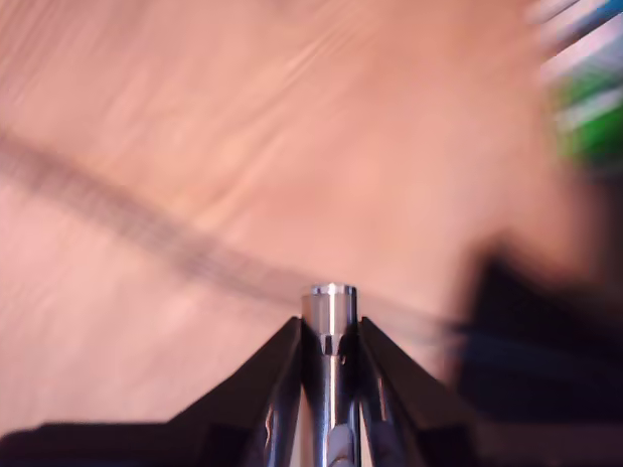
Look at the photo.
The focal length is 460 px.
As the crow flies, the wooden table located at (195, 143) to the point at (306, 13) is 0.107 meters.
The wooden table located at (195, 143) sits 0.205 meters from the camera.
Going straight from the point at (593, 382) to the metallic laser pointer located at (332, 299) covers 0.238 meters.
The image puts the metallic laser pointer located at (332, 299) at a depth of 0.114 meters.
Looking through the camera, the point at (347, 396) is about 0.107 meters away.
